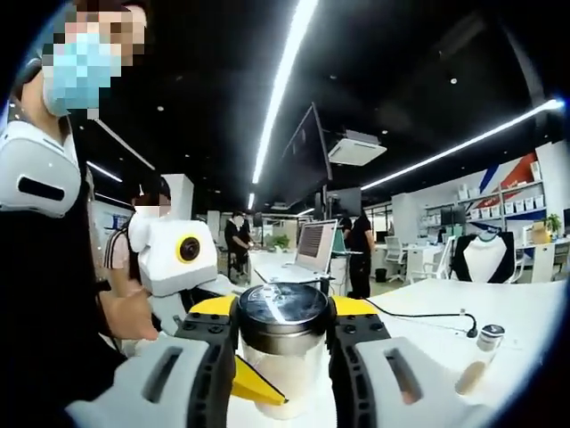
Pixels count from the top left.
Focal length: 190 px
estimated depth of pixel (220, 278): 0.19 m
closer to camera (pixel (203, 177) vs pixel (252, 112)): Pixel (252, 112)
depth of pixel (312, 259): 0.89 m
